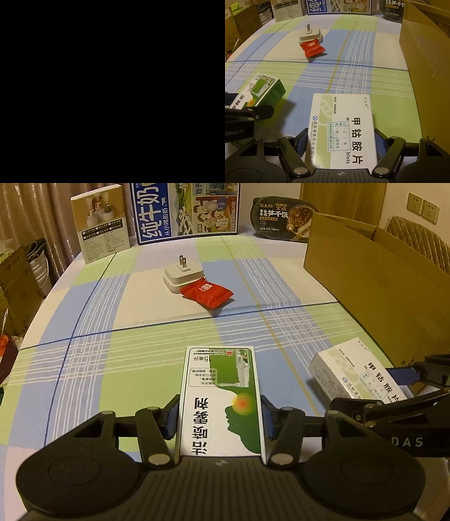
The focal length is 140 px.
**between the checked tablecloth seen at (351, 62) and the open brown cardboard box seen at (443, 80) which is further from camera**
The checked tablecloth is the farther one.

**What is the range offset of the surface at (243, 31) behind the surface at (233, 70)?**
Depth difference is 22.4 inches.

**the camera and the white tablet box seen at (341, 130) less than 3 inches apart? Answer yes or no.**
No

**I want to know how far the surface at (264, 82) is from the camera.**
Looks like 7.3 inches.

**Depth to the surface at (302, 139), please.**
Roughly 4.4 inches from the viewpoint.

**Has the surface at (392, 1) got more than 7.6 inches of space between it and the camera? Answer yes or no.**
Yes

